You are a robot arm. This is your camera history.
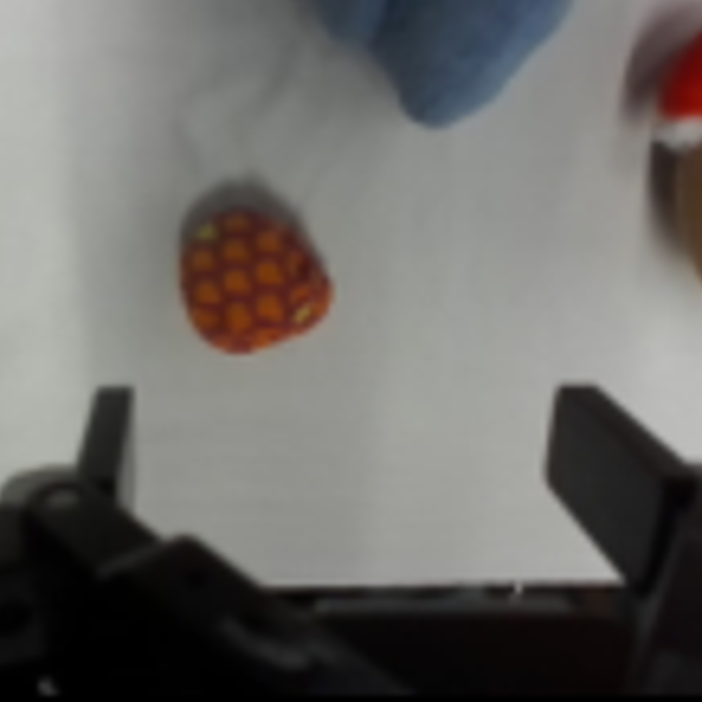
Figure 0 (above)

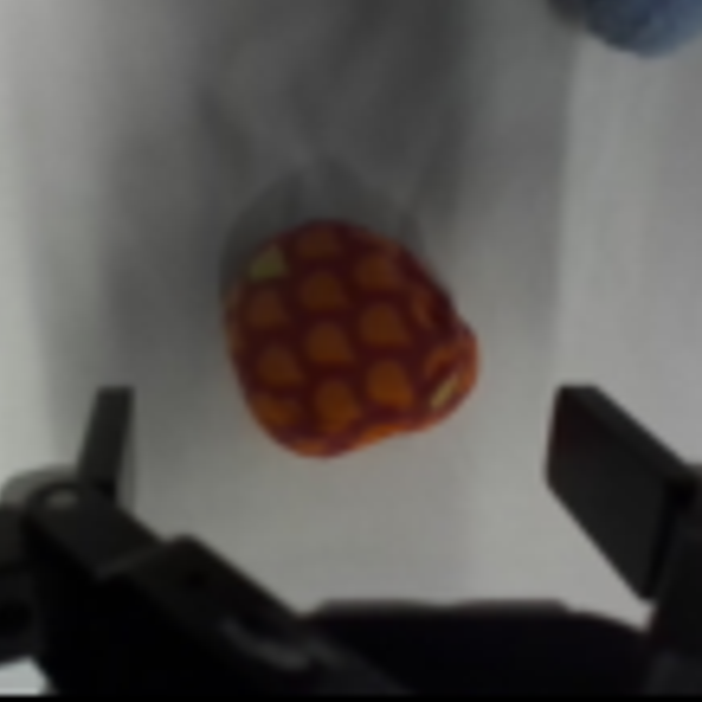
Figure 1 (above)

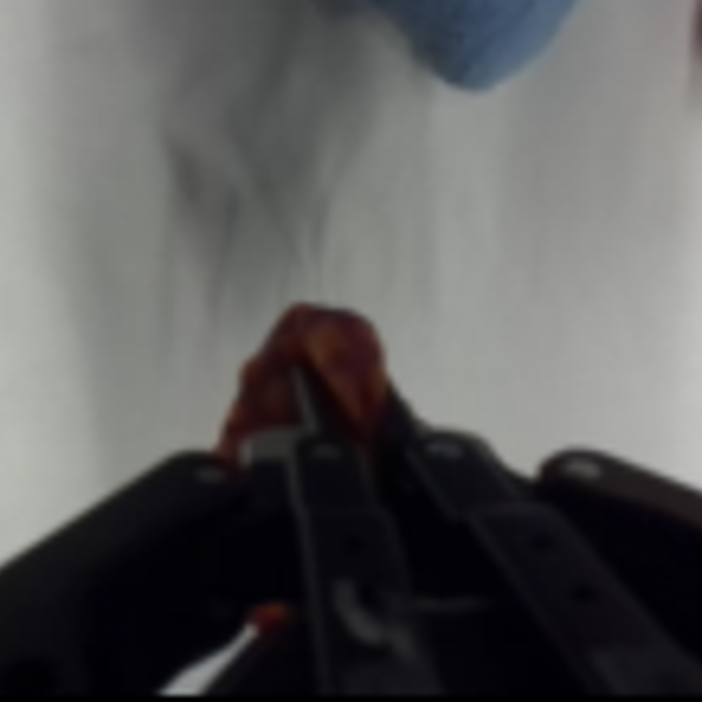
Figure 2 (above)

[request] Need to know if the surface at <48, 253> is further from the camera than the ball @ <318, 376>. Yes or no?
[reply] Yes
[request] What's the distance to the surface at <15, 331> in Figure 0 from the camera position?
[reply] About 372 millimeters
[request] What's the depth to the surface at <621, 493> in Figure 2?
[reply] About 117 millimeters
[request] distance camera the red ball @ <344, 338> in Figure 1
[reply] About 203 millimeters
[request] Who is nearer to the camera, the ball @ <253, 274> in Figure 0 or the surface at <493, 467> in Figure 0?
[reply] The ball @ <253, 274> in Figure 0
